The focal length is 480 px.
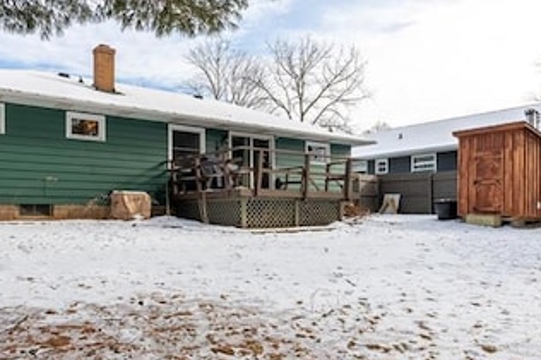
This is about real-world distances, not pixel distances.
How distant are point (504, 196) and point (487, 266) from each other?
5719mm

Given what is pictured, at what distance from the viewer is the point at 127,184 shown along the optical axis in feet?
38.3

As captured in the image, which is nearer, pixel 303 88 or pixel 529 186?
pixel 529 186

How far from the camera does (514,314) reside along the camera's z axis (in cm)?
412

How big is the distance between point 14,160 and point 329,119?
2320 centimetres

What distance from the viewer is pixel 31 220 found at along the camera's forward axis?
9902mm

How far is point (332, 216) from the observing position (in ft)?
39.0

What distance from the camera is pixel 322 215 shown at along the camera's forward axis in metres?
11.6

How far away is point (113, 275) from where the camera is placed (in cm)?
512

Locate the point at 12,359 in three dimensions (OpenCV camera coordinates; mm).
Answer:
(-1524, 1052, 2714)

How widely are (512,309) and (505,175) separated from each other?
793 centimetres

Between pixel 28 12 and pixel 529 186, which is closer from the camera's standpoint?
pixel 28 12

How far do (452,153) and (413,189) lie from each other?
3.18 m

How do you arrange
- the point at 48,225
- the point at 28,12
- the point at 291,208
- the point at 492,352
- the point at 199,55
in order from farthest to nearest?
the point at 199,55
the point at 291,208
the point at 48,225
the point at 28,12
the point at 492,352

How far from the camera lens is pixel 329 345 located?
3247 mm

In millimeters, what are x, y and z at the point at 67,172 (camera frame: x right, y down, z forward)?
(-4765, -185, 10797)

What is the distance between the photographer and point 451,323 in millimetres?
3813

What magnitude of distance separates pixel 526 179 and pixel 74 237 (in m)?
10.0

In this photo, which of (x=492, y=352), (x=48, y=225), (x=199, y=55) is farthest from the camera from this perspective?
(x=199, y=55)

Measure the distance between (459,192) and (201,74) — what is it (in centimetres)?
2091

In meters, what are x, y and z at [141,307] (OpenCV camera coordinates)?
(-1.09, 1.06, 3.94)

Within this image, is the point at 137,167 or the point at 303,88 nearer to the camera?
the point at 137,167

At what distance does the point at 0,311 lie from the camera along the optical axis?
3634 mm
